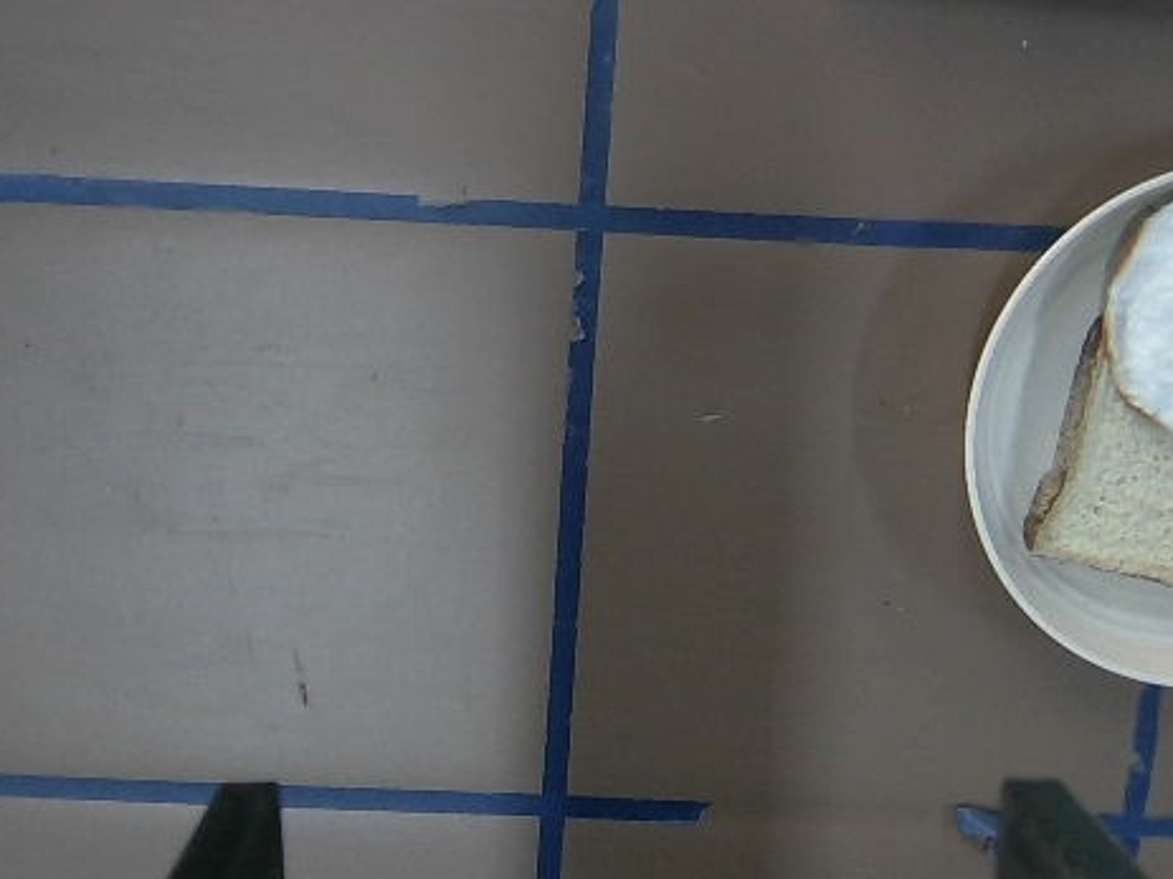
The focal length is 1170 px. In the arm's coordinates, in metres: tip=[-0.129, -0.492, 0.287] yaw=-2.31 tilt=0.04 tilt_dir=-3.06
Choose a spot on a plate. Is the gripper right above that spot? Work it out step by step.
Plate: at (1012, 459)
Going straight down, the gripper lands at: (556, 436)
Gap right in the image ~ 0.172 m
Gap up in the image ~ -0.012 m
Image right, in the arm's axes = (cos(yaw), sin(yaw)) = (cos(-2.31), sin(-2.31)) = (-0.674, -0.739)
Image up, in the arm's axes = (-sin(yaw), cos(yaw)) = (0.739, -0.674)
Move = gap right * image right + gap up * image up = 0.172 * (-0.674, -0.739) + (-0.012) * (0.739, -0.674) = (-0.125, -0.119) m
Target = tip + move = (-0.129, -0.492) + (-0.125, -0.119) = (-0.254, -0.611) m
Length of the move = sqrt((-0.125)**2 + (-0.119)**2) = 0.173 m
Lined up (within 0.02 m)? 0.173 >= 0.02, so no
